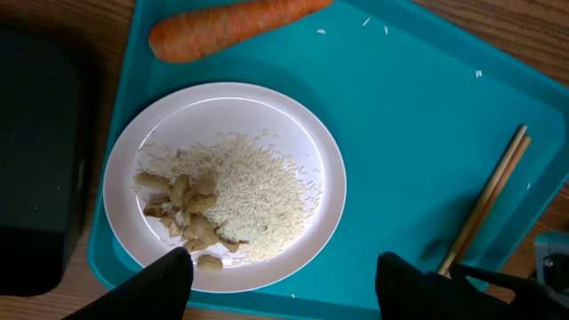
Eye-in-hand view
Operator: How far do I need to slide sideways to line up with the plate near (210, 111)? (Unit: centimeters)
Robot: left: 5.5
Operator: Right or left: which way to slide the gripper toward the orange carrot near (192, 35)?
Robot: left
Operator: I want to know how far the orange carrot near (192, 35) is from the camera. (Unit: centimeters) Digits only.
Robot: 17.3
Operator: how far in front of the tool tip is the plate near (210, 111), along the approach
(Unit: centimeters) Digits only.
Robot: 13.8
